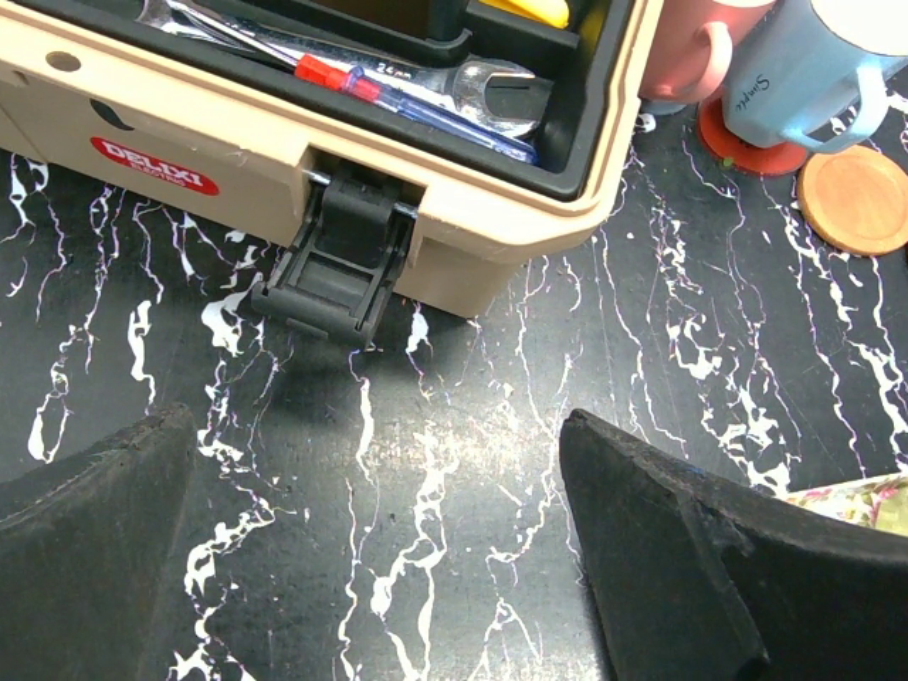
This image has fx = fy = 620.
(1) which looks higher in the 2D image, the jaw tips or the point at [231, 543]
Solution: the jaw tips
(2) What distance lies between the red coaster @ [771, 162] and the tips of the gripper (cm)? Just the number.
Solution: 44.9
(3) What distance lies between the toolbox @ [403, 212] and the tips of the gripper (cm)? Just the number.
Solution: 12.8
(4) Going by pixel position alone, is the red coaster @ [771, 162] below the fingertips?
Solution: no
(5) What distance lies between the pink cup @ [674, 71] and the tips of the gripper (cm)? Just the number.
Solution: 38.2
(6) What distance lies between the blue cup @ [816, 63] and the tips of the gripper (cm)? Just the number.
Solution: 39.2
